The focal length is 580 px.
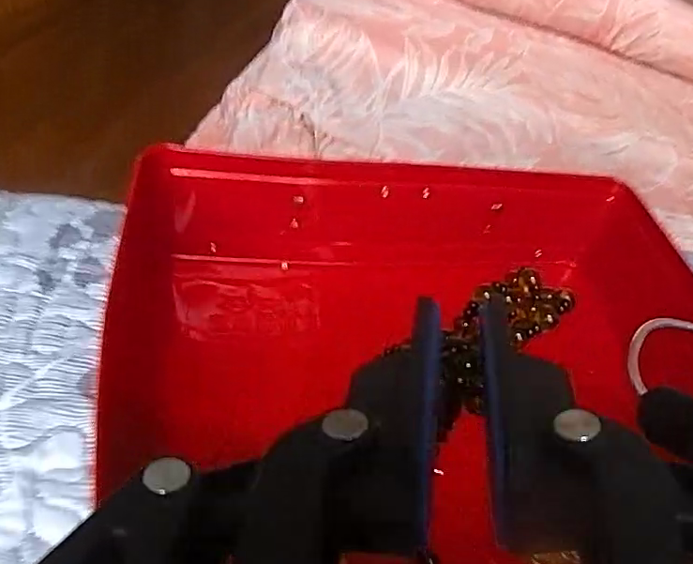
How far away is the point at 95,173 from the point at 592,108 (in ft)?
2.934

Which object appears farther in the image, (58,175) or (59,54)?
(59,54)

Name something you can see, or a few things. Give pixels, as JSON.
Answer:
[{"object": "brown bead necklace", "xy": [522, 302]}, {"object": "bangle", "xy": [682, 358]}]

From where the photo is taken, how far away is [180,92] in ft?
4.195

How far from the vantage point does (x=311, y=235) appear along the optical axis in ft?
0.933

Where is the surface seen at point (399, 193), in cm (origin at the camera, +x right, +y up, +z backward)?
(2.5, 4.2, -27.4)

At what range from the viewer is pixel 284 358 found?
0.259m

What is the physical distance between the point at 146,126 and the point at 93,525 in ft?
4.030

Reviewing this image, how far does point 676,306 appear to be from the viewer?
250 millimetres

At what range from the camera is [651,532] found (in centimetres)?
5.8

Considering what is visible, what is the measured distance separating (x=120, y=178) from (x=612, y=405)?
1007 mm

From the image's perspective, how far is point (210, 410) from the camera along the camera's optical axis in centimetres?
23.4

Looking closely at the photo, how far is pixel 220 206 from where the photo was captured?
26.3 centimetres

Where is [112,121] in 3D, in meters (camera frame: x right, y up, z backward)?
(-0.520, 0.320, -1.152)

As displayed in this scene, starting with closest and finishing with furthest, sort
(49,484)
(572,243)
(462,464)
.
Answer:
(49,484) → (462,464) → (572,243)

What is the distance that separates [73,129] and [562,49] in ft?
3.184

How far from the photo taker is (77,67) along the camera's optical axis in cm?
124.9

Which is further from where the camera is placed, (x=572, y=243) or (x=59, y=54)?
(x=59, y=54)
